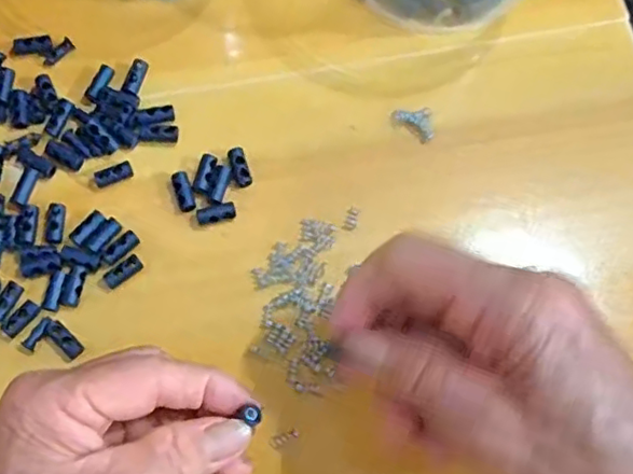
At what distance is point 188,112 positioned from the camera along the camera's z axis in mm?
311

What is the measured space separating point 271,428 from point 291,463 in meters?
0.017

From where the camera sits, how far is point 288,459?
271 millimetres

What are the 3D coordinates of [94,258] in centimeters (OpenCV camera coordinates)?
(-10.1, 0.9, 28.0)

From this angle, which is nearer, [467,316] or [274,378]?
[467,316]

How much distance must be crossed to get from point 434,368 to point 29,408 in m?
0.136

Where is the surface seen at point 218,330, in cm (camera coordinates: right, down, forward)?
(-4.5, 4.2, 28.4)

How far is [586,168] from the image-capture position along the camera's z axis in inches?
13.38

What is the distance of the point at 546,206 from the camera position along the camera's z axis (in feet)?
1.079

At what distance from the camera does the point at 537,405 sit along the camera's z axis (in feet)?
0.630

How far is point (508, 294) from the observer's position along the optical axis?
0.201m

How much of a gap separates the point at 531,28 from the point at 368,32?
3.25 inches

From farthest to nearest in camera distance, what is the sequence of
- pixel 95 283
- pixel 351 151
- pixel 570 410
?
pixel 351 151 > pixel 95 283 > pixel 570 410

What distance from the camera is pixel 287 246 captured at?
29.9 centimetres

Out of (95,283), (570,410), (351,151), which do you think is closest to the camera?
(570,410)

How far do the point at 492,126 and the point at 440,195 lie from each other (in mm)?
48

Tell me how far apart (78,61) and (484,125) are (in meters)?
0.204

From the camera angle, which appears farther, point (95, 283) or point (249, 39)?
point (249, 39)

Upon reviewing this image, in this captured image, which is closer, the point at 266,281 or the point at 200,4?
the point at 266,281

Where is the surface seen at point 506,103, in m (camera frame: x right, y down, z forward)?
(0.092, -0.065, 0.345)

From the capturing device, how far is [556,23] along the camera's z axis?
14.10 inches

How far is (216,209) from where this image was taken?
11.60 inches

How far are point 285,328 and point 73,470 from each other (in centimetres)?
11.6
